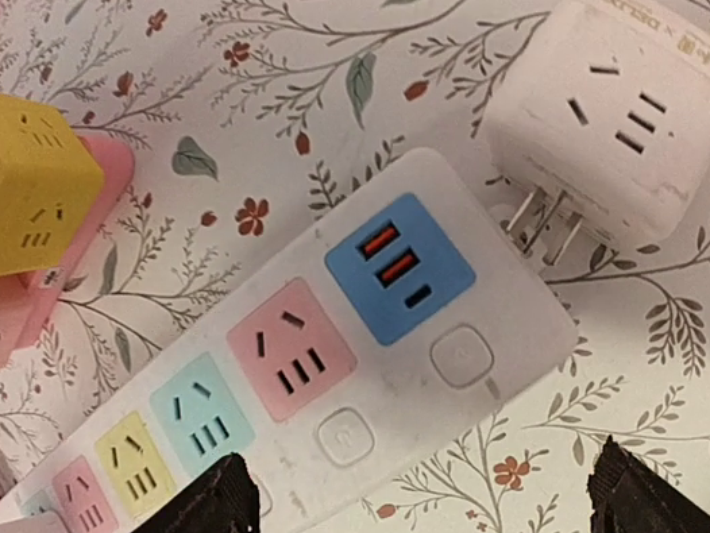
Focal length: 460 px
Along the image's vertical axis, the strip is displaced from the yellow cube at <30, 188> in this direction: down.
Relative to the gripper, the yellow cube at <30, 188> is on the left.
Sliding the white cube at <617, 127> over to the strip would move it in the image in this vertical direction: down.
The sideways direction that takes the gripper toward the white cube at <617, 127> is right.
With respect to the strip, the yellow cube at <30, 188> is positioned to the left in the frame.
